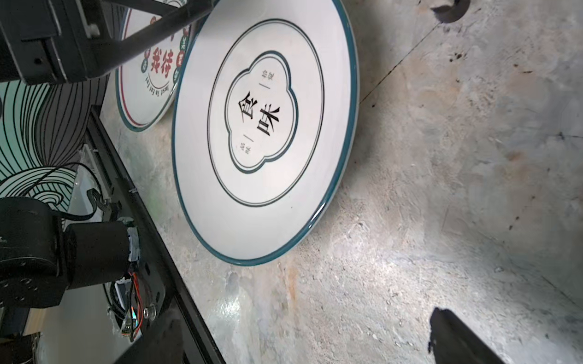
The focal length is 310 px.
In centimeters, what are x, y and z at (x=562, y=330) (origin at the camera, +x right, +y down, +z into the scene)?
(10.1, 5.1, 11.7)

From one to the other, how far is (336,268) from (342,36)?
4.90 inches

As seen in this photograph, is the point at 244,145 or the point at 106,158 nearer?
the point at 244,145

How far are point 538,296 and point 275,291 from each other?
5.93 inches

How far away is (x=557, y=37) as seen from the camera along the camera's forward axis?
0.115 m

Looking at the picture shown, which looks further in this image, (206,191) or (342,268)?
(206,191)

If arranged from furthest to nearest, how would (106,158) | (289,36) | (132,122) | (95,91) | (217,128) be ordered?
(95,91) → (106,158) → (132,122) → (217,128) → (289,36)

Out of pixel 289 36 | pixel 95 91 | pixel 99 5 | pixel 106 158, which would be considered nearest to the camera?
pixel 99 5

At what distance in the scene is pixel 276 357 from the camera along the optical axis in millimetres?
222

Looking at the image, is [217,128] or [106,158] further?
[106,158]

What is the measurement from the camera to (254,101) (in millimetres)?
246

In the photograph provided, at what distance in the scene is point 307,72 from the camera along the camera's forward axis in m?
0.207

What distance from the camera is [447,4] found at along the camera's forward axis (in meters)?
0.132

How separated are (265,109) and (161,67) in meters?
0.205

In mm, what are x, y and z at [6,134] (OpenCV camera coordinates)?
(-457, -74, 514)

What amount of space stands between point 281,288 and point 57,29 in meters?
0.185

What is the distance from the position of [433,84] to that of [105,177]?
0.479 meters

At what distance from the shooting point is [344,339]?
185 millimetres

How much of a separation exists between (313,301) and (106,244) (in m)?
0.249

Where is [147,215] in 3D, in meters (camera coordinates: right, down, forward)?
(-0.167, 0.035, 0.377)

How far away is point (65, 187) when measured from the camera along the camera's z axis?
61.3 cm

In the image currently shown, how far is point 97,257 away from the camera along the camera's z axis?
33.3cm

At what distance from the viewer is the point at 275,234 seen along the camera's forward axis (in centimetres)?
20.1
